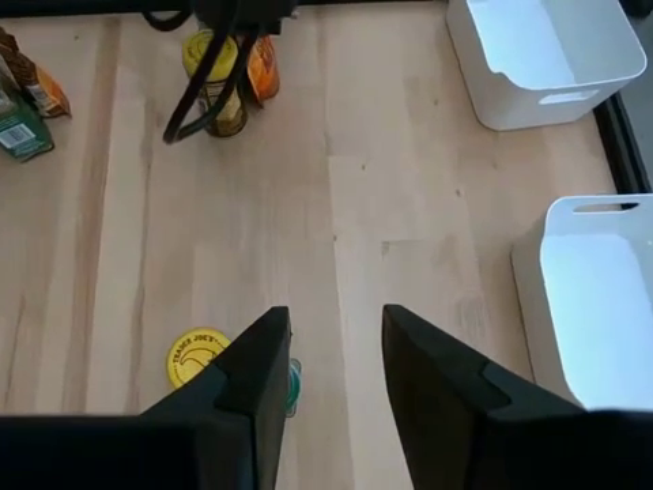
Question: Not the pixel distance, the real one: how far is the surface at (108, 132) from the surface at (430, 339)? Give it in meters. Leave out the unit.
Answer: 0.48

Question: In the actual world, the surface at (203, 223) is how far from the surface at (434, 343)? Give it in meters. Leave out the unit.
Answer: 0.39

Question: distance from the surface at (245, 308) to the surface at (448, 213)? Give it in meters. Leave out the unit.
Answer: 0.23

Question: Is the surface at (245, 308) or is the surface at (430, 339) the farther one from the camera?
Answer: surface at (245, 308)

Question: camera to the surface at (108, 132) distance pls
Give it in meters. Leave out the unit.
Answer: 0.46

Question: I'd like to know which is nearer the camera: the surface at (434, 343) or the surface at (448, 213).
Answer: surface at (434, 343)

